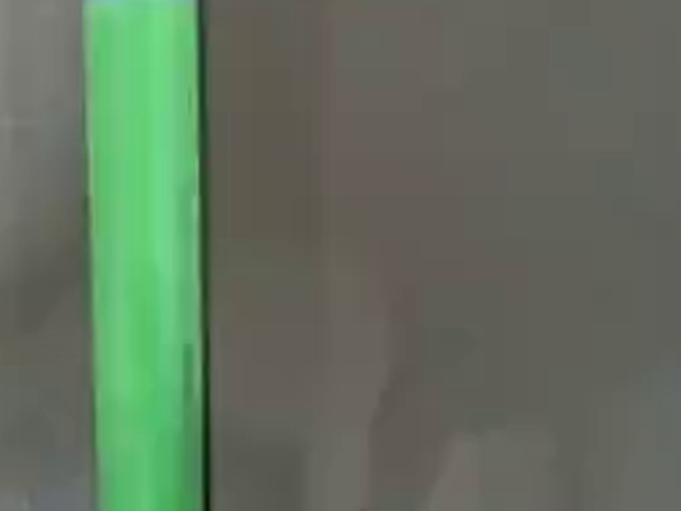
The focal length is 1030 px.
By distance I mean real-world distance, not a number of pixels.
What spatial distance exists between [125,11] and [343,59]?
0.101 ft

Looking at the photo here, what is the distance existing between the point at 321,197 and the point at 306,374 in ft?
0.09

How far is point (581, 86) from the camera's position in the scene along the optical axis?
14.7 cm

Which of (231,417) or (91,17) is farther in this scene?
(231,417)

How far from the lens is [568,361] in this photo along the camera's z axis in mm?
157

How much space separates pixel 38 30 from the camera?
13.6cm

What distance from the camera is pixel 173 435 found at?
0.15 meters

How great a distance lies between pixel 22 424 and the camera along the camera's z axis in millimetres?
150

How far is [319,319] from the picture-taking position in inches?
5.95

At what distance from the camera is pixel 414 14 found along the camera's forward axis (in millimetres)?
141

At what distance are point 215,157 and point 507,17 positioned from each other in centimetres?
4.4

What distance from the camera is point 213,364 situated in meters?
0.15

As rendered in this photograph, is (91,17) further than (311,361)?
No

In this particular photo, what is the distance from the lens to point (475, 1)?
142 millimetres

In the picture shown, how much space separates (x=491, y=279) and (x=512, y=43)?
0.03 meters

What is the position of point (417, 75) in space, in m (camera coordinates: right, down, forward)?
(0.010, -0.025, 0.143)

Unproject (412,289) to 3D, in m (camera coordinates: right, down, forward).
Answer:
(0.010, 0.005, 0.151)

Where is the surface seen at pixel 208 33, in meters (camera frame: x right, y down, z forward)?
(-0.018, -0.030, 0.139)
